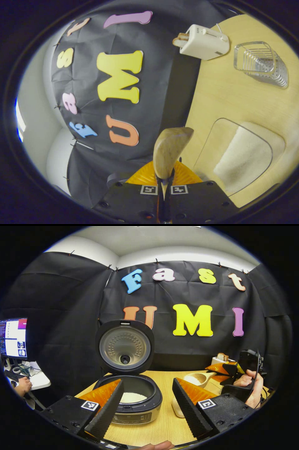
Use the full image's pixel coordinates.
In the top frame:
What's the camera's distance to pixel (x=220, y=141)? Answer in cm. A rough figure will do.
31 cm.

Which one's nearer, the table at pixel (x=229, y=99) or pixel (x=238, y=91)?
Pixel (x=238, y=91).

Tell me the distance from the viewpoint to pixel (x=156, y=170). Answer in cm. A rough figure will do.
9 cm.

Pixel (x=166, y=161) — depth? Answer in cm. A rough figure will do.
9 cm.

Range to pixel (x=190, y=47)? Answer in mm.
318 mm.

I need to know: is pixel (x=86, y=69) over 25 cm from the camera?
Yes.

